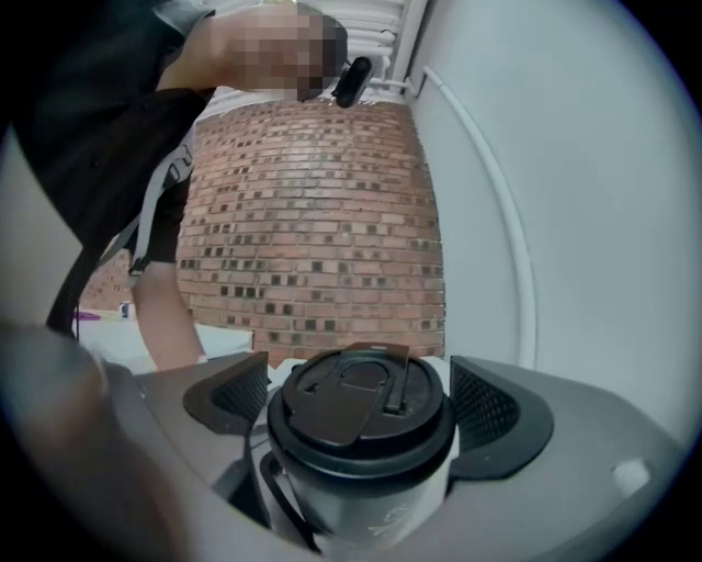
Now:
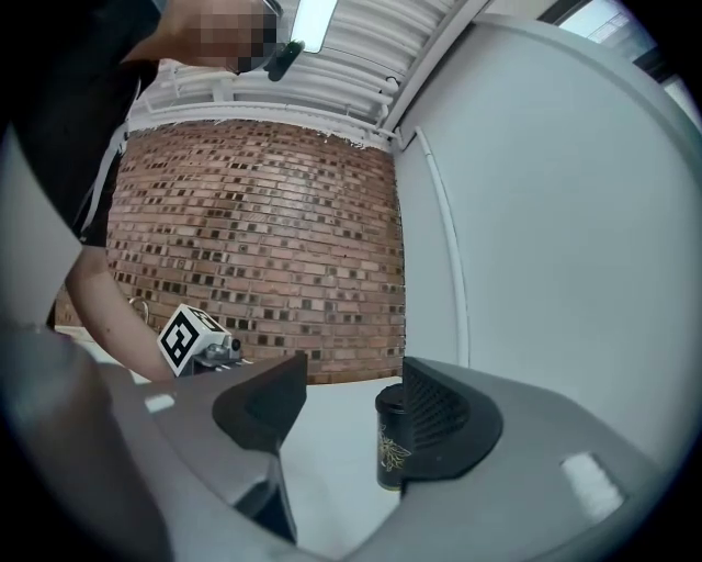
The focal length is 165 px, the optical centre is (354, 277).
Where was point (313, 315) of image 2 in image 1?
[325, 279]
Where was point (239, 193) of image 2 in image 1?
[245, 167]
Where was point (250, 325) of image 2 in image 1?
[257, 293]
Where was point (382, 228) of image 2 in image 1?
[404, 177]
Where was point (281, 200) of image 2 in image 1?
[286, 164]
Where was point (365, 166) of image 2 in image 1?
[377, 118]
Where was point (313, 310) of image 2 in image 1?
[324, 272]
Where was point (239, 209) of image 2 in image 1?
[245, 180]
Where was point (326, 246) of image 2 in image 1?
[337, 201]
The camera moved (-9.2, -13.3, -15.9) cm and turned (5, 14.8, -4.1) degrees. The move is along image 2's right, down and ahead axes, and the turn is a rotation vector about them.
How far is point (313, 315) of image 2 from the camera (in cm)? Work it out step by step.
In image 1: (325, 279)
Lens distortion: small
Without the rotation = (325, 279) rotated by (-5, -14.8, 4.1) degrees = (277, 290)
Parallax in x = 277 - 313 = -36 px
Pixels from centre = 277 - 354 = -77 px
Depth = (focal length * move right - pixels from centre * move ahead) / parallax = (165 * (-9.2) - (-77) * (-15.9)) / (-36) = (-1518 - 1224.3) / (-36) = -2742.3 / (-36) = 76.2 cm
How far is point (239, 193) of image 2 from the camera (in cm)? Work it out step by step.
In image 1: (245, 167)
Lens distortion: too large to triangulate
Depth ≈ 76.7 cm
